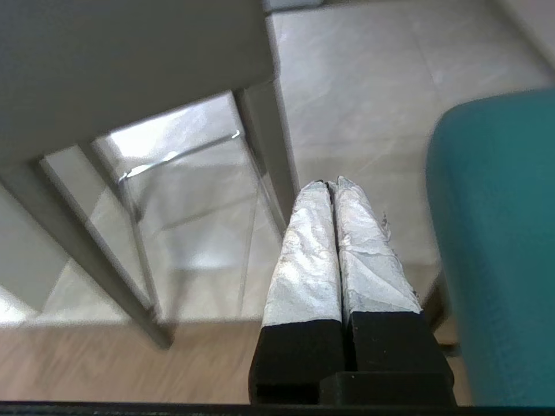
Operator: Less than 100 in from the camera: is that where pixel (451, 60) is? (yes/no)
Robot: yes
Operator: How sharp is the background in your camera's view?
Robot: Somewhat blurry
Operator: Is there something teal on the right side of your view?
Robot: Yes, a smooth teal object with a rounded corner is on the right.
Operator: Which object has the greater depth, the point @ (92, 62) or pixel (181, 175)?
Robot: pixel (181, 175)
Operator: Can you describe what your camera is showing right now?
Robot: Two gripper fingers wrapped in silvery-white material point out over a tiled floor, with a dark grey piece of furniture on legs to the left and a rounded teal object to the right.
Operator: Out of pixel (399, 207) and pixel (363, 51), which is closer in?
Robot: pixel (399, 207)
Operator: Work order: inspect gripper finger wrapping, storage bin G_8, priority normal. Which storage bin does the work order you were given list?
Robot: G_8
